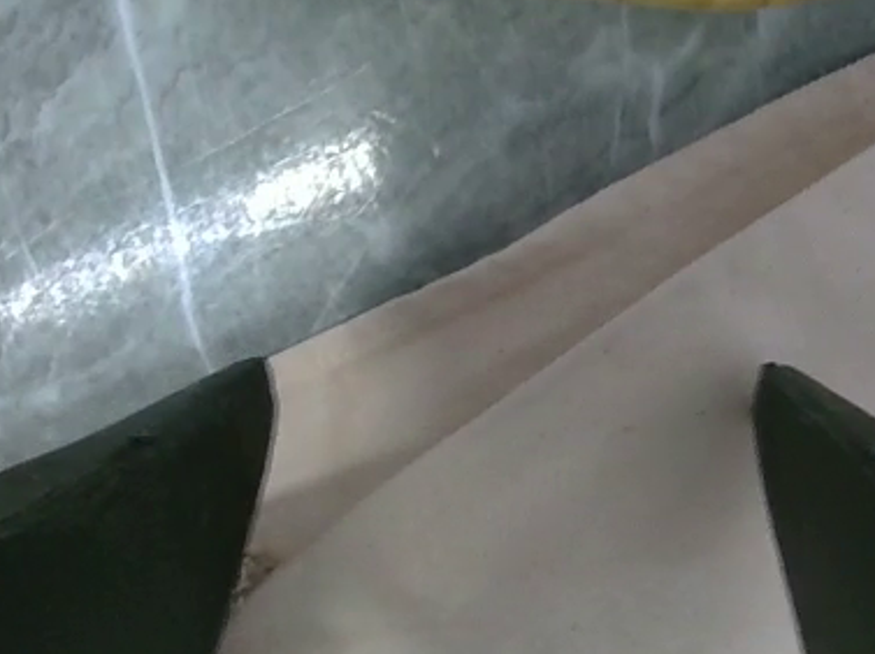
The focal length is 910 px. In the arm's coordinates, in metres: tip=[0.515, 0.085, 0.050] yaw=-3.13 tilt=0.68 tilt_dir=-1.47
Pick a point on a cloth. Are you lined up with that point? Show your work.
Cloth: pixel (537, 638)
Spot straight below the gripper: (528, 340)
Offset right in the image ≈ 0.003 m
Offset up in the image ≈ -0.056 m
Image right, in the arm's axes = (cos(yaw), sin(yaw)) = (cos(-3.13), sin(-3.13)) = (-1.000, -0.012)
Image up, in the arm's axes = (-sin(yaw), cos(yaw)) = (0.012, -1.000)
Move = offset right * image right + offset up * image up = 0.003 * (-1.000, -0.012) + (-0.056) * (0.012, -1.000) = (-0.004, 0.056) m
Target = tip + move = (0.515, 0.085) + (-0.004, 0.056) = (0.511, 0.141) m
Length of the move = sqrt((-0.004)^2 + 0.056^2) = 0.056 m
Lined up (within 0.02 m)? 0.056 >= 0.02, so no
